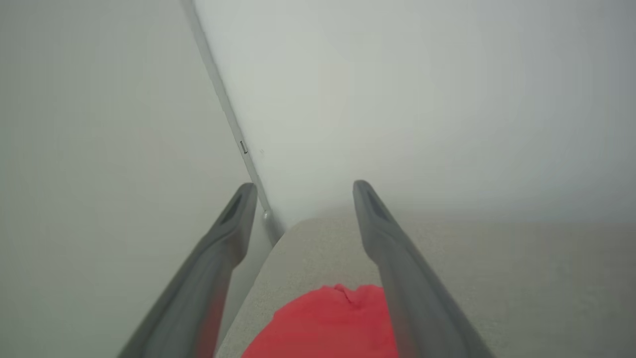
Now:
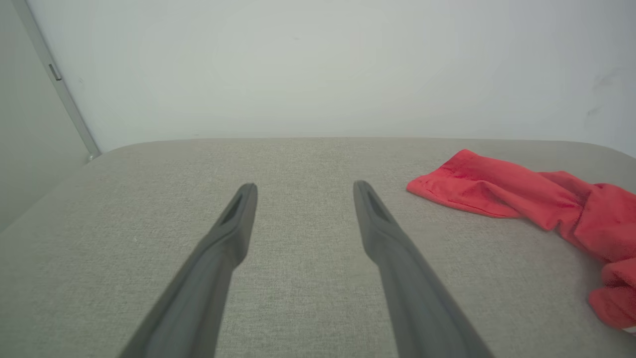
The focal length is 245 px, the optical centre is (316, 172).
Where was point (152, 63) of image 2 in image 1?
[330, 137]
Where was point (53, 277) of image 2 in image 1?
out of view
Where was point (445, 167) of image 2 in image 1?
out of view
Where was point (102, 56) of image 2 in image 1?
[286, 132]
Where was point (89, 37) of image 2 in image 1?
[278, 117]
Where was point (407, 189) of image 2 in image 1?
out of view
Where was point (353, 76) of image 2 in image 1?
[573, 143]
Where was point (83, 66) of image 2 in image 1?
[270, 140]
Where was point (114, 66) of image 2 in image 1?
[296, 140]
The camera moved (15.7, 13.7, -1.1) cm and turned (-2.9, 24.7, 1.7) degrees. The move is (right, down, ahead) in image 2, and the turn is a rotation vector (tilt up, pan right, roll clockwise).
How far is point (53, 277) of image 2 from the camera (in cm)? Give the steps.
Same point in image 1: out of view, so can't triangulate
Depth ≈ 21.4 cm
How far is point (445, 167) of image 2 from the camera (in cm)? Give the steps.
Same point in image 1: out of view, so can't triangulate
Depth ≈ 34.5 cm
